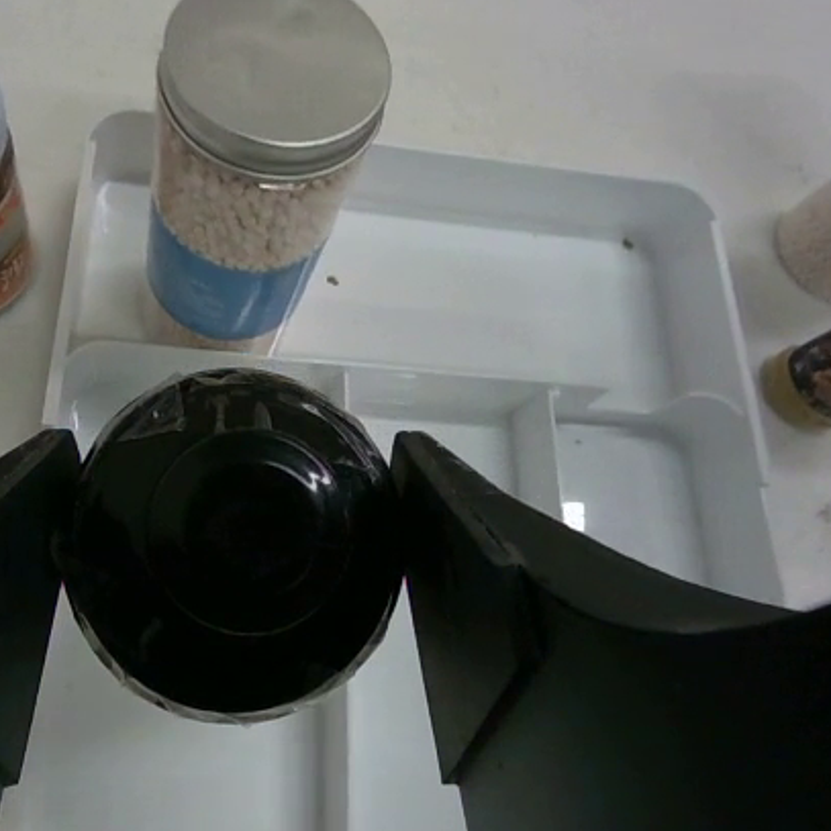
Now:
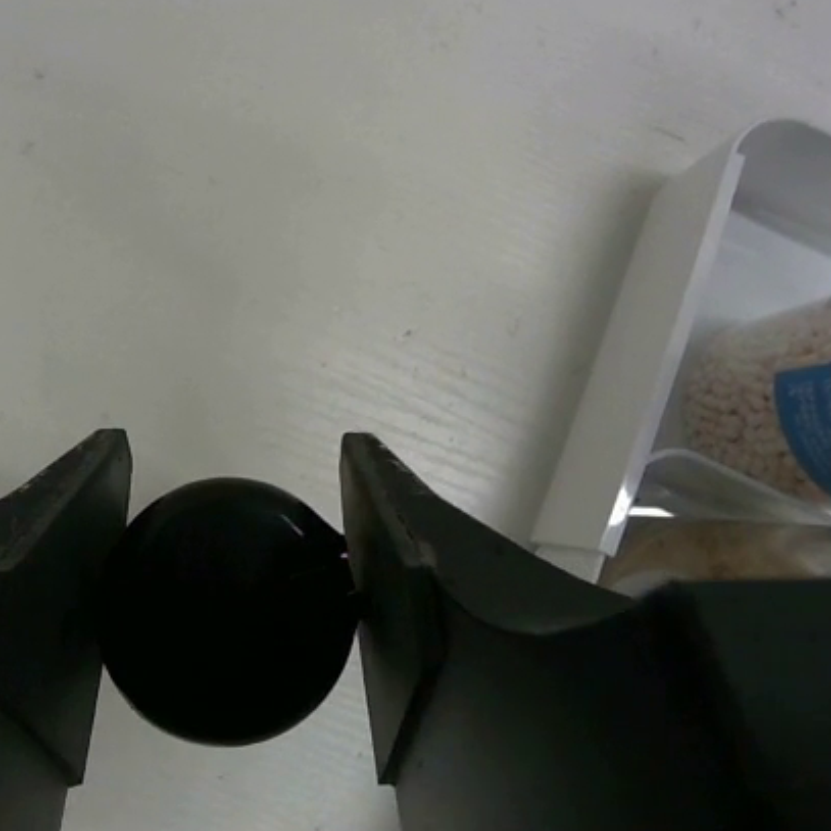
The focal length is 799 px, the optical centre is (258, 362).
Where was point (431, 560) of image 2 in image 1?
on the gripper
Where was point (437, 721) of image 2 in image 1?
on the gripper
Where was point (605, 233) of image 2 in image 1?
[64, 229]
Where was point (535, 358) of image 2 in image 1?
[30, 329]
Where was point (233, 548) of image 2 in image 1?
moved
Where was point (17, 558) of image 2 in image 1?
on the gripper
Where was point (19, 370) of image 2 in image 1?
out of view
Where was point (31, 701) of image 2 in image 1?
on the gripper
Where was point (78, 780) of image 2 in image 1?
on the gripper
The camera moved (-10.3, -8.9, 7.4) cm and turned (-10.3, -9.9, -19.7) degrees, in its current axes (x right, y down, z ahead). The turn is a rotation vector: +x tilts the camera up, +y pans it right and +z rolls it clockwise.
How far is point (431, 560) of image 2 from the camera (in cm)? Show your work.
Match in image 1: it moves with the camera, so can't triangulate
Estimated depth ≈ 8.4 cm
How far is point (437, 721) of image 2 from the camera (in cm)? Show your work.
Match in image 1: it moves with the camera, so can't triangulate
Estimated depth ≈ 7.4 cm
